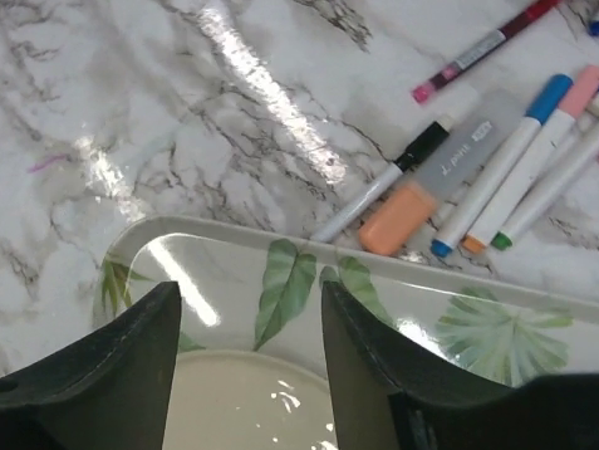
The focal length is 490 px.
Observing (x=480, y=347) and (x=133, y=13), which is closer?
(x=480, y=347)

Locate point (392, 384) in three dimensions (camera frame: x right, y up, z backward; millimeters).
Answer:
(14, -24, -74)

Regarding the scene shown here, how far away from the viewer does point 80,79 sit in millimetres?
322

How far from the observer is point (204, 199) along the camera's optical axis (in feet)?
1.019

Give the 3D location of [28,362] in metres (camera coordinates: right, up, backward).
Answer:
(-0.182, -0.092, -0.317)

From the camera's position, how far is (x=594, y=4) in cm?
29.4

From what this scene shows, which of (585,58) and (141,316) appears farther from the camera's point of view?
(585,58)

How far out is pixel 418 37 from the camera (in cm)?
30.2

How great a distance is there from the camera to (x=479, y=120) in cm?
28.5

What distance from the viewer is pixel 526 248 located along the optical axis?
0.955 feet

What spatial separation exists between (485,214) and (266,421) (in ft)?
0.565

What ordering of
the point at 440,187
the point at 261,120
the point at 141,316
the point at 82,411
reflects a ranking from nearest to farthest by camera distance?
the point at 82,411 < the point at 141,316 < the point at 440,187 < the point at 261,120

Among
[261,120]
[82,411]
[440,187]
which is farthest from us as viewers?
[261,120]

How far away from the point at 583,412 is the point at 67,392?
0.212 ft

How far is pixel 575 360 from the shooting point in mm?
280

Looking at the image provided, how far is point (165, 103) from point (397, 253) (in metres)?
0.175

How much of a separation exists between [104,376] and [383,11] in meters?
0.286

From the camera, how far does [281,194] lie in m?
0.306

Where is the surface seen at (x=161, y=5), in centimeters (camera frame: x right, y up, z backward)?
(-9.1, 14.4, -31.9)

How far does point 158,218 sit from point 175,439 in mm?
134

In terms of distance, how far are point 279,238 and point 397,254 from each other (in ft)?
0.232

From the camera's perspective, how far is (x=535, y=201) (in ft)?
0.921

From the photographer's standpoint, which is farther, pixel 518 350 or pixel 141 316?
pixel 518 350
